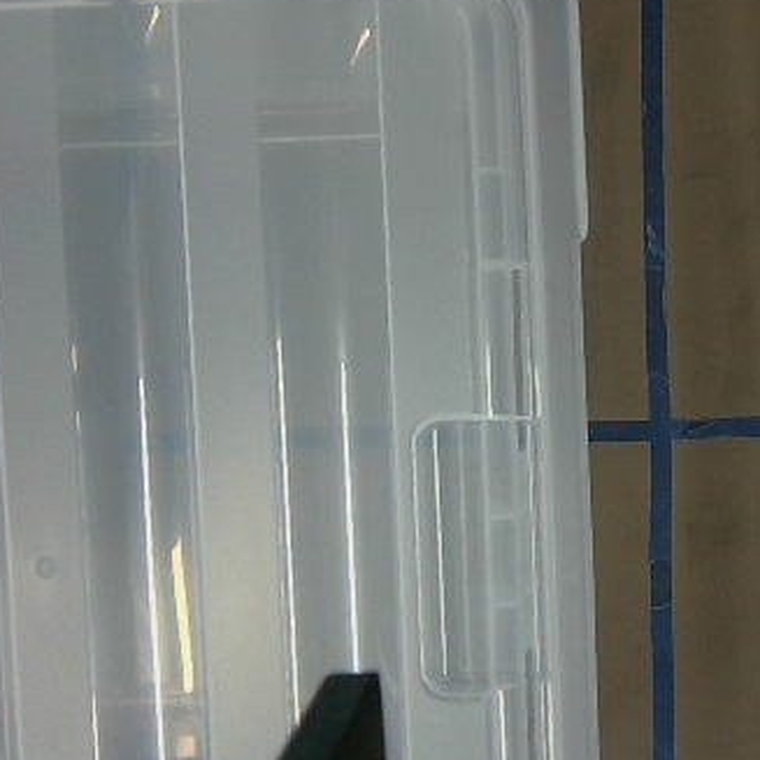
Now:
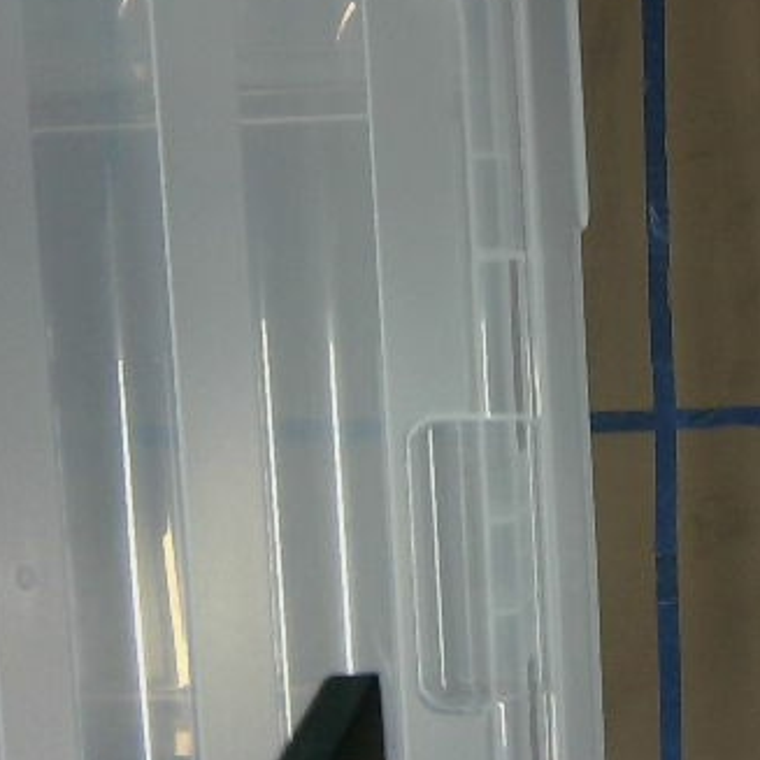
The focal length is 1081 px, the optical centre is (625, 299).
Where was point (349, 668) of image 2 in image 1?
[353, 667]
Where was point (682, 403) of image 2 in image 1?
[677, 414]
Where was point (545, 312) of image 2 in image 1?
[544, 318]
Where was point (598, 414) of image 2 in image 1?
[596, 423]
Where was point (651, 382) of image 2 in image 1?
[647, 393]
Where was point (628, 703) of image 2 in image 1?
[624, 705]
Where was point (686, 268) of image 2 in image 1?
[683, 283]
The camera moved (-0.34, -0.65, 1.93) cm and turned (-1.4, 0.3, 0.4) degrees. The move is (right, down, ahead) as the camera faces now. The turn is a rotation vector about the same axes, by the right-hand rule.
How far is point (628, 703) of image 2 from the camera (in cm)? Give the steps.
Same point in image 1: (624, 705)
Lens distortion: small
Without the rotation = (624, 705) rotated by (1.4, -0.3, -0.4) degrees = (621, 675)
Shift in y = 675 - 703 = -28 px
Pixels from centre = 675 - 299 = 376 px
Depth = (focal length · move down - pixels from centre · move ahead) / shift = (1081 · (-0.65) - 376 · 1.93) / (-28) = (-702.65 - 725.68) / (-28) = -1428.33 / (-28) = 51.0 cm
